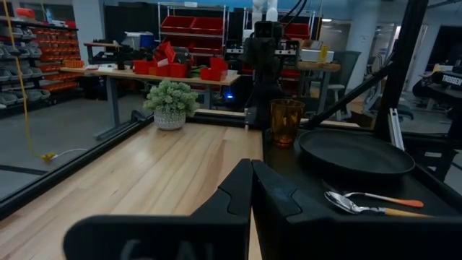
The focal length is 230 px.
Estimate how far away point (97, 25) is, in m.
4.45
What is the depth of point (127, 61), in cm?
256.0
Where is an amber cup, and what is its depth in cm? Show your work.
Location: (287, 108)
Endpoints: (285, 147), (288, 100)
Apparent size = √((288 - 285)² + (147 - 100)²) = 47 px
True size ≈ 13.1 cm
Depth = focal length · true size / apparent size = 230 · 13.1 / 47 = 64.1 cm
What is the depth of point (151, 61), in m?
2.24
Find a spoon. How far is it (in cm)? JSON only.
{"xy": [339, 199], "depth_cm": 41.7}
